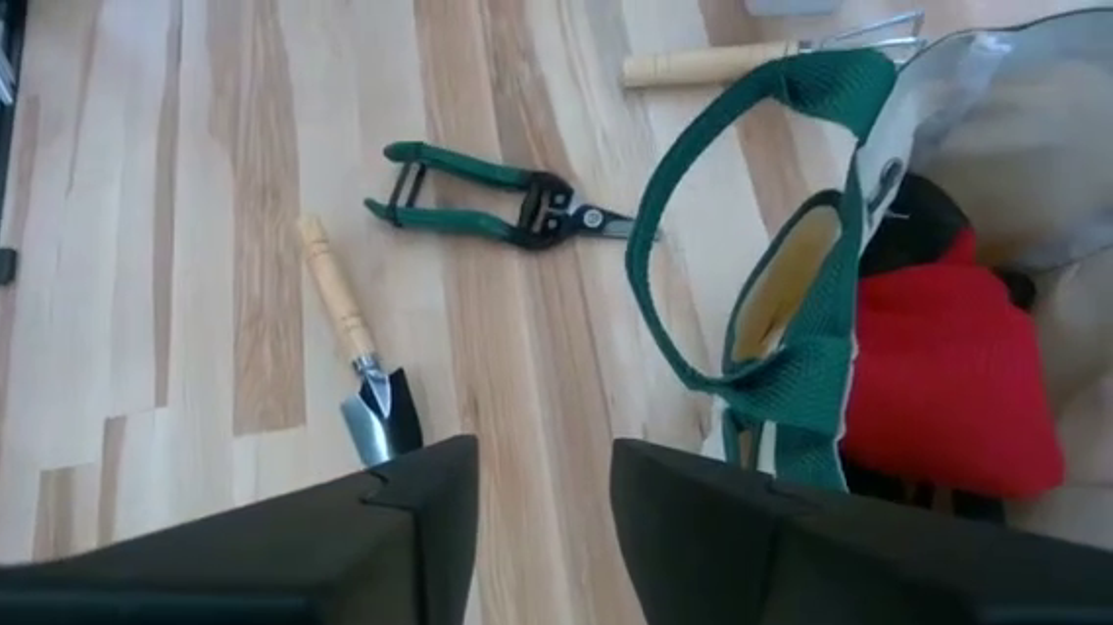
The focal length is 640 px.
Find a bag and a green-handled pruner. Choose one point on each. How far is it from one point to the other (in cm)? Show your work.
Bag: pixel (984, 118), depth ≈ 22.1 cm
Green-handled pruner: pixel (553, 218), depth ≈ 35.2 cm
Offset in the image plane ≈ 13.7 cm
Depth offset = 35.2 − 22.1 = 13.1 cm
Total distance = √(offset in the image plane² + depth offset²) = √(13.7² + 13.1²) = 19.0 cm
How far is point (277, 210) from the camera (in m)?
0.403
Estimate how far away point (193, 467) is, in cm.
36.3
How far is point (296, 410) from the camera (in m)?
0.360
